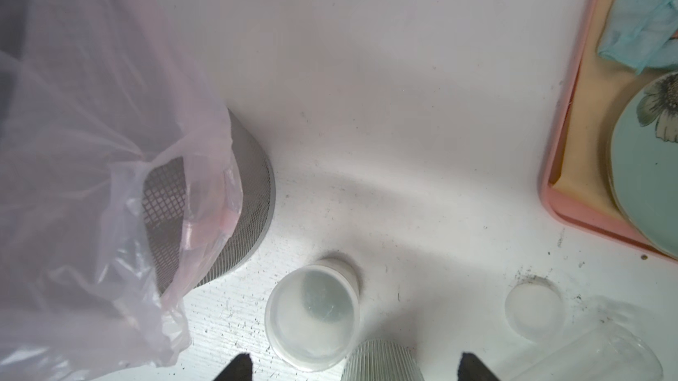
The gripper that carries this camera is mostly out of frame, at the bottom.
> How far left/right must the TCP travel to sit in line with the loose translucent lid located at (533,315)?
19.6 centimetres to the right
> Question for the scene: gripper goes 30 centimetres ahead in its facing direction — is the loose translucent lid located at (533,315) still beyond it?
no
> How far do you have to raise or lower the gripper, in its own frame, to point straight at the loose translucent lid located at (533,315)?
14.3 centimetres down
